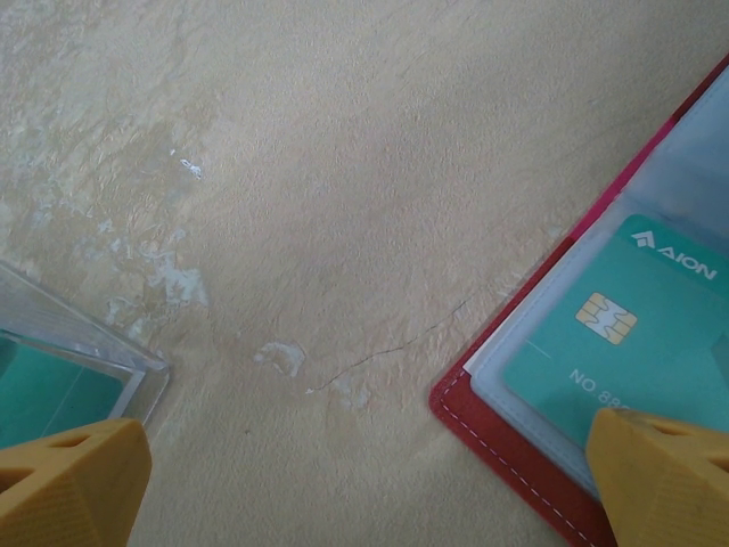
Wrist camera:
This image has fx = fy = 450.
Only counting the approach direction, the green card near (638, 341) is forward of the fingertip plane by 0.014m.
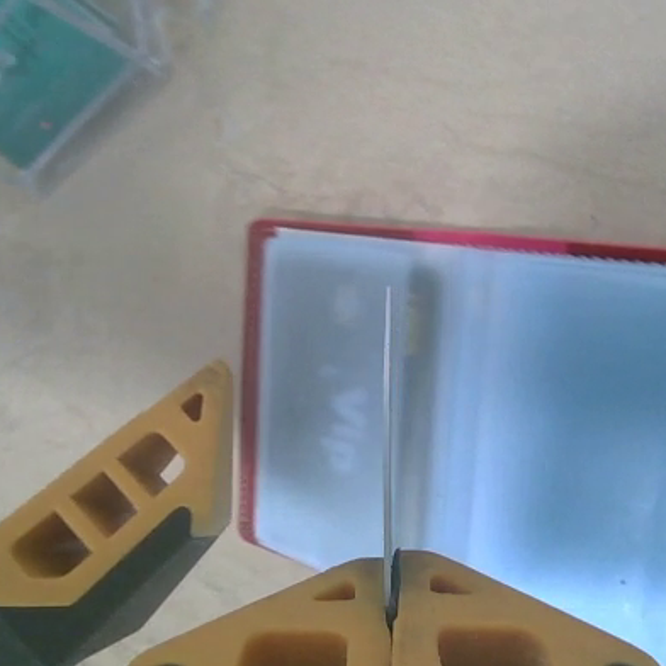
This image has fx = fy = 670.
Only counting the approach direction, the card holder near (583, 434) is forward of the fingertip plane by 0.054m.
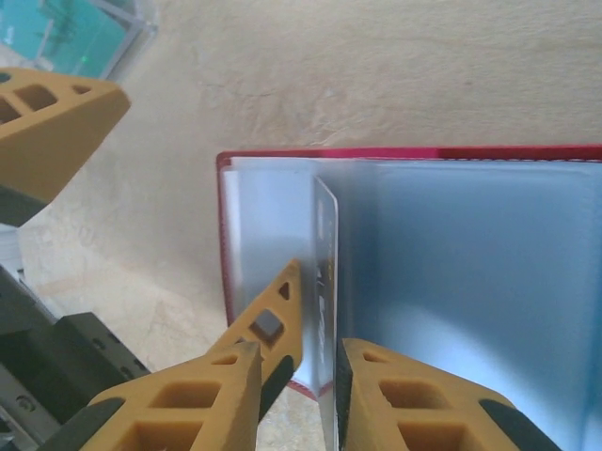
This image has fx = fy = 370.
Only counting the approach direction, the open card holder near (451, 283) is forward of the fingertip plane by 0.016m.
